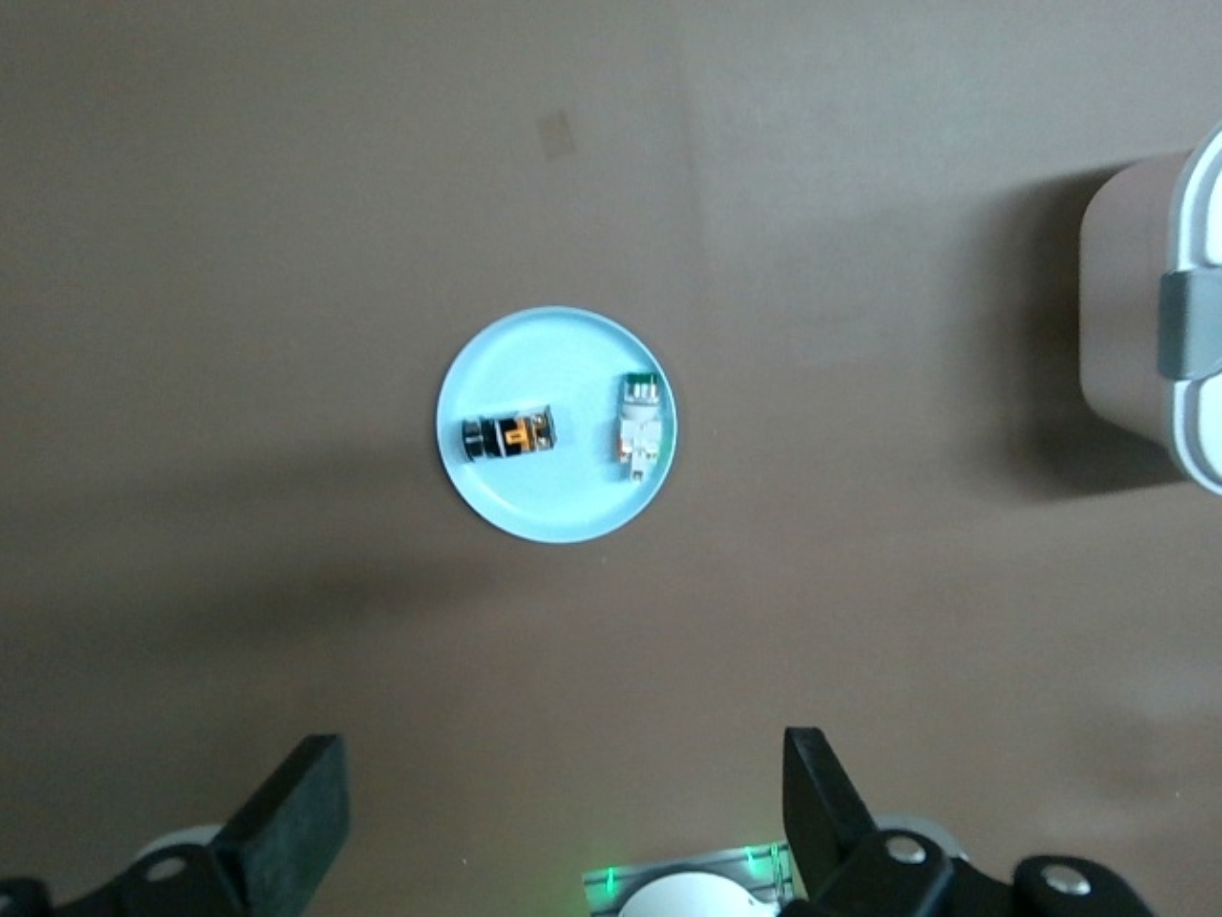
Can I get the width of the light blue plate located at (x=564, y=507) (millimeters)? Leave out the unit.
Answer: 187
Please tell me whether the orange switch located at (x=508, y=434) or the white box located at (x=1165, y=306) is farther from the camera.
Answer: orange switch
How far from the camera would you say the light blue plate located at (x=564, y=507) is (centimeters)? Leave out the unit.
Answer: 60.3
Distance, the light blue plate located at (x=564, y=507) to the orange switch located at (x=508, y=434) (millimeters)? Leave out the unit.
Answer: 84
